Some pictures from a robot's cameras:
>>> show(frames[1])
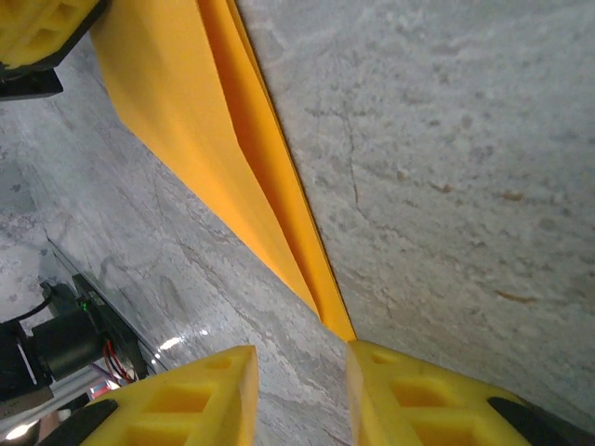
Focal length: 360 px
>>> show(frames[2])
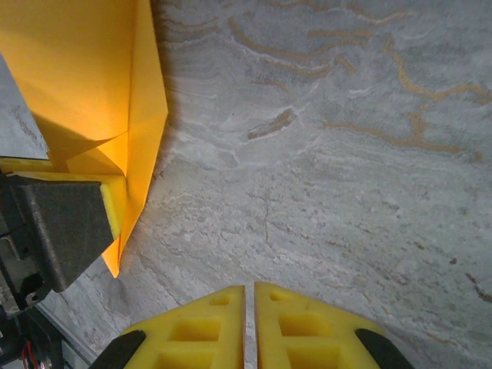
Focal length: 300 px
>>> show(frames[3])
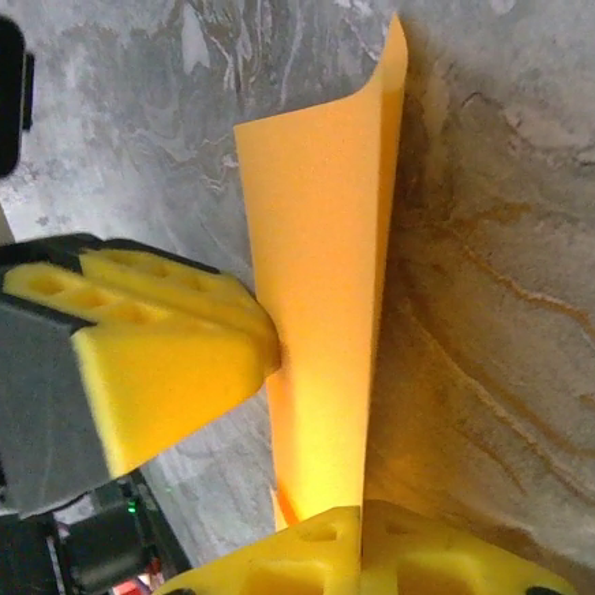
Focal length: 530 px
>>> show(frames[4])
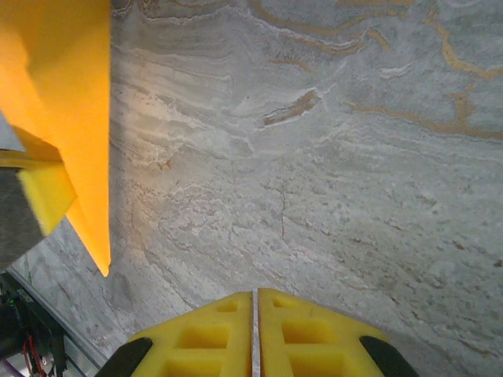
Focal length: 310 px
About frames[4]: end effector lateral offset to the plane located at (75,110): Left 3.8 inches.
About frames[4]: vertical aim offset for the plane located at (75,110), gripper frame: Up 1.6 inches.
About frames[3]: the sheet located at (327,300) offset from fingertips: Left 0.3 inches, up 1.2 inches and forward 1.4 inches.
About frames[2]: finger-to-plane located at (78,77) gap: 5.7 inches.
